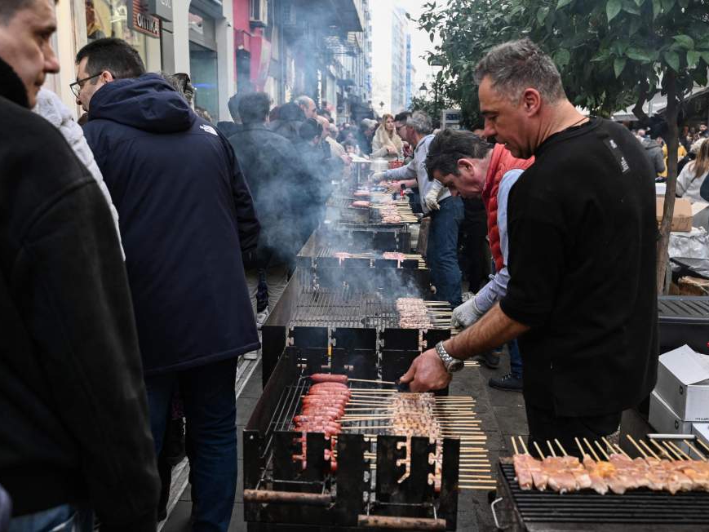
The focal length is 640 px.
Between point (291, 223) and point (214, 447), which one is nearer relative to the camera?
point (214, 447)

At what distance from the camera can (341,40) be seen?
30.8m

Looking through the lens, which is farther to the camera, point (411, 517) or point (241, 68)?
point (241, 68)

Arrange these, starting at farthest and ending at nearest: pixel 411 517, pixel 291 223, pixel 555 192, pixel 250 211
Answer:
pixel 291 223
pixel 250 211
pixel 411 517
pixel 555 192

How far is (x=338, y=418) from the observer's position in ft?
12.8

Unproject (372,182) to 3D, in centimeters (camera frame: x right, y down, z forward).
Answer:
(37, -173, 1335)

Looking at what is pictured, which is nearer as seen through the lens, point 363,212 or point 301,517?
point 301,517

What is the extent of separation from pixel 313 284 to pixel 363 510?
3349mm

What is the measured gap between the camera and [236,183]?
3.52m

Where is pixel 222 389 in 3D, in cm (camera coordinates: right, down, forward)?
(-69, 65, 337)

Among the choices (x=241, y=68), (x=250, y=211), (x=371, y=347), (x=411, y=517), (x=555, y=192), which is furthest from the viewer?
(x=241, y=68)

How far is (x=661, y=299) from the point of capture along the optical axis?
5.14 metres

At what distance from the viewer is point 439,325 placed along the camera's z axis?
5541 mm

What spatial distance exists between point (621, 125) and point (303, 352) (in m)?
2.51

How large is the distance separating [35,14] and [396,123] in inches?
630

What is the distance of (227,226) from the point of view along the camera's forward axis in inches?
130

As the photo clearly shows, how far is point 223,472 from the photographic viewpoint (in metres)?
3.41

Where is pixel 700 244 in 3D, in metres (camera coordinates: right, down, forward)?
(4.56, -0.29, 8.49)

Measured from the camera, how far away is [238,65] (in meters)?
14.1

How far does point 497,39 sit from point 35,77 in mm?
8457

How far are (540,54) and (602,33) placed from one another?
96.1 inches

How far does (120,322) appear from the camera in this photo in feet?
5.23

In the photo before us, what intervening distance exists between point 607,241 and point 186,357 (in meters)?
1.98
